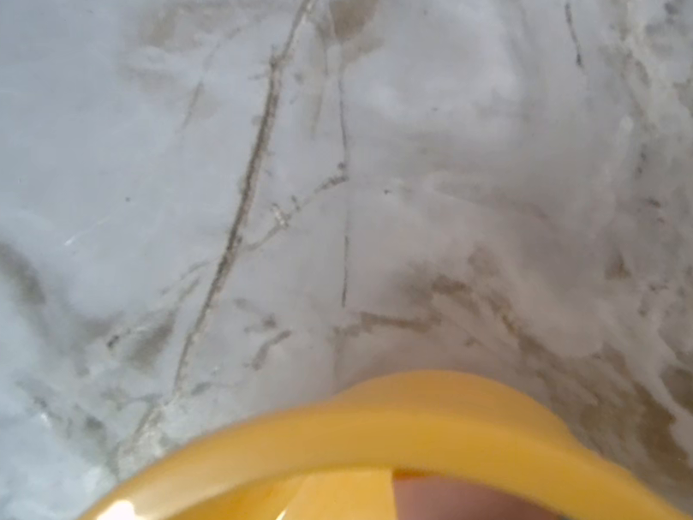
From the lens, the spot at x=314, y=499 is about 128 millimetres away.
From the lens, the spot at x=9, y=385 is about 148 millimetres away.
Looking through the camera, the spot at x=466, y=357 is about 122 millimetres away.
